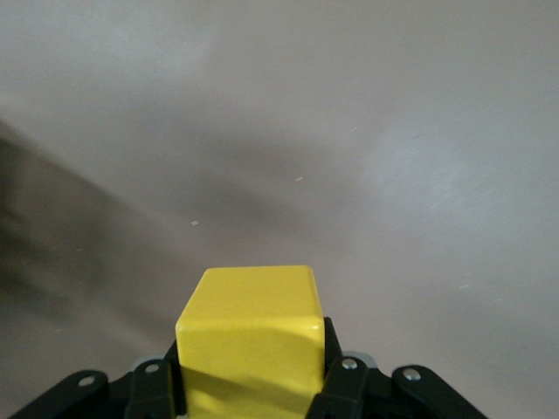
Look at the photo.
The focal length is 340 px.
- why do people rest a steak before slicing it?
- Resting lets the juices settle back into the meat so less runs out when you cut it.
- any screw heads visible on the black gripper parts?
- Yes, several.
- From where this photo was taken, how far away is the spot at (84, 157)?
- The estimated depth of the spot at (84, 157) from the camera is 40.9 cm.
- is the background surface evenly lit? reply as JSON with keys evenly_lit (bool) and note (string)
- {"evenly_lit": false, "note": "dark shadow at left, brighter soft patches elsewhere"}
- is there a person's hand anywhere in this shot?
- No, there's no hand in view.
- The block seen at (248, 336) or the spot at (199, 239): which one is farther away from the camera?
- Of the block seen at (248, 336) and the spot at (199, 239), the one with the larger depth is the spot at (199, 239).
